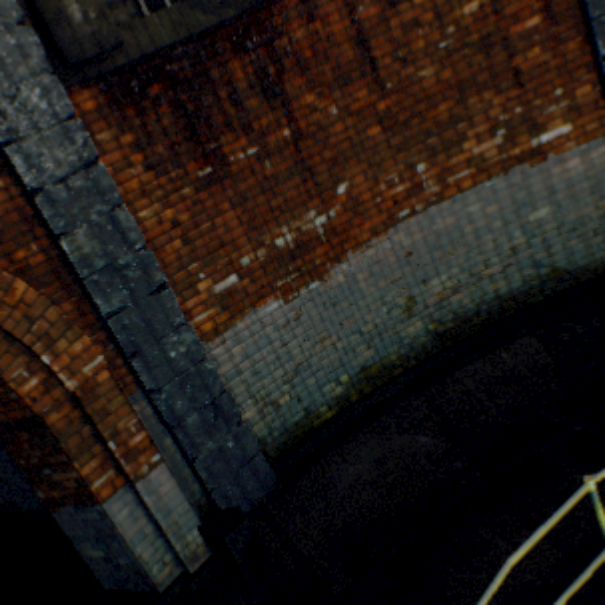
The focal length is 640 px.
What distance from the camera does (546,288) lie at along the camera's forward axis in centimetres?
736

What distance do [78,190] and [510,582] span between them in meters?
4.64

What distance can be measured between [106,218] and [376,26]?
3223 millimetres

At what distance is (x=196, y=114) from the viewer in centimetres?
605

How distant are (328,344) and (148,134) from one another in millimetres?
2736

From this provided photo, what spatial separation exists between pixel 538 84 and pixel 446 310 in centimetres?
247

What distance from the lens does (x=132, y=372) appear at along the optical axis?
5.70 meters

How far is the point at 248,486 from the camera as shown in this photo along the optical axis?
6.21 meters

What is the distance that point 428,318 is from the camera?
719cm

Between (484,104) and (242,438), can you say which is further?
(484,104)

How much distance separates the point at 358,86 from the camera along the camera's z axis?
6533 millimetres

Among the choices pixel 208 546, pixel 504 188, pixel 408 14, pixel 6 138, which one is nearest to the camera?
pixel 6 138

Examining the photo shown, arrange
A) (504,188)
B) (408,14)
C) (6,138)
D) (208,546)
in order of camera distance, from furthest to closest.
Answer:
(504,188) > (408,14) > (208,546) > (6,138)

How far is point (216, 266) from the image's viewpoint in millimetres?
6220

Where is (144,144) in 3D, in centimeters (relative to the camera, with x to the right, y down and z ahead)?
(-142, -139, 585)

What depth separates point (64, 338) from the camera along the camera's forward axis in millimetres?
5261

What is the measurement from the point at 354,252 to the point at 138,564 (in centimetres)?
376

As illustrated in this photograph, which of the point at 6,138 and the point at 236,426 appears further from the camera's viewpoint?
the point at 236,426

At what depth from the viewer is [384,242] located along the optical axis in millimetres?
6888

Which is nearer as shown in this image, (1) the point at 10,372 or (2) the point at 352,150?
(1) the point at 10,372

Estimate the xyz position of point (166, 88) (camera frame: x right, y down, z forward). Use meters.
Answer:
(-1.23, -1.90, 5.91)

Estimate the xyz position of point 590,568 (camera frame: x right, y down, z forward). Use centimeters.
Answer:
(171, 159, 372)

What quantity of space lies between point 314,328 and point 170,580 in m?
2.88
